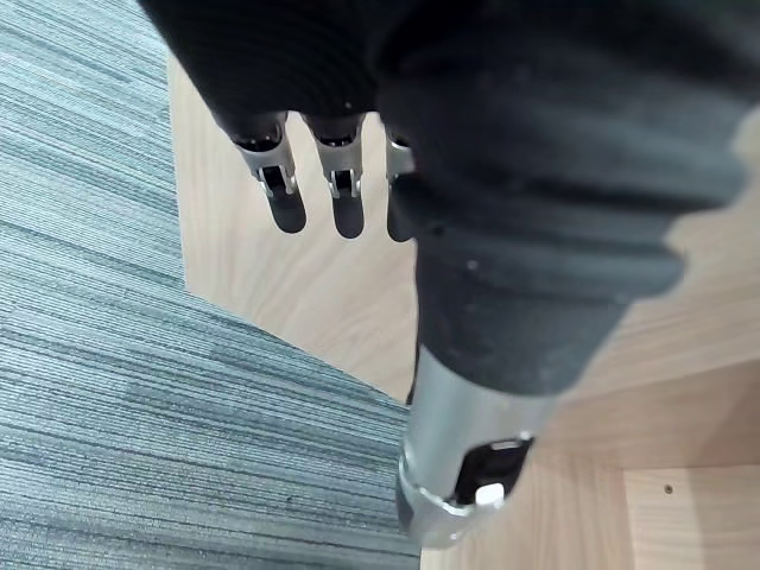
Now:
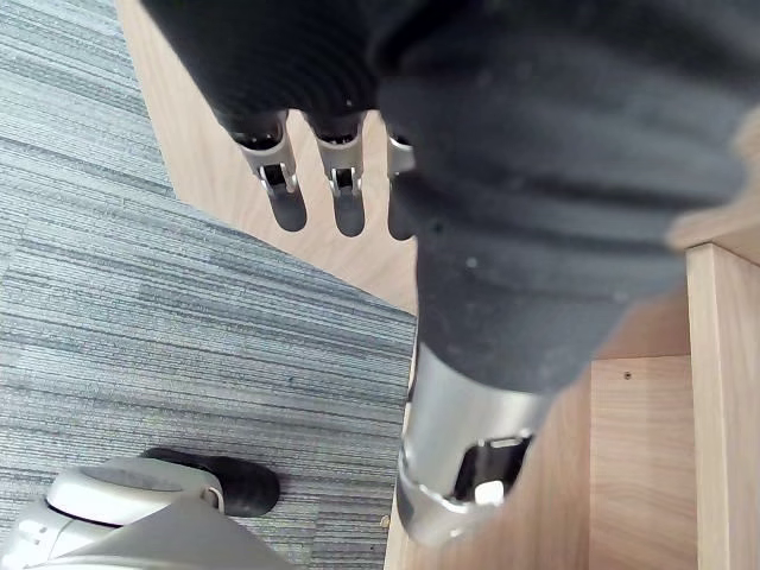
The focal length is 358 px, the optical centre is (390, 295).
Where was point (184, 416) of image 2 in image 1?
[156, 550]
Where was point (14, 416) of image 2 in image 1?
out of view
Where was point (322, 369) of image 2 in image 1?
[326, 486]
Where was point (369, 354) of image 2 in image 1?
[381, 465]
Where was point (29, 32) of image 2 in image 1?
[56, 128]
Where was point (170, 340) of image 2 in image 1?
[152, 449]
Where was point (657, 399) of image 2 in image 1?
[707, 517]
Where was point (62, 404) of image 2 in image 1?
[8, 533]
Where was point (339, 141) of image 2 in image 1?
on the gripper
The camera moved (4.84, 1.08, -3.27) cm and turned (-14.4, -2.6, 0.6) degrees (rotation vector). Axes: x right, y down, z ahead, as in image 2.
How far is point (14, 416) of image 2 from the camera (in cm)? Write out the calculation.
In image 1: out of view, so can't triangulate
Depth by eye ≈ 43.4 cm
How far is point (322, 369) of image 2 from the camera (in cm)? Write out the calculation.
In image 1: (326, 486)
Lens distortion: small
Without the rotation = (326, 486) rotated by (14.4, 2.6, -0.6) degrees = (349, 382)
Disparity in x = 349 - 322 = 27 px
Pixels from centre = 349 - 390 = -41 px
Depth = (focal length × move right - pixels from centre × move ahead) / disparity = (358 × 4.84 - (-41) × (-3.27)) / 27 = (1732.72 - 134.07) / 27 = 1598.65 / 27 = 59.2 cm
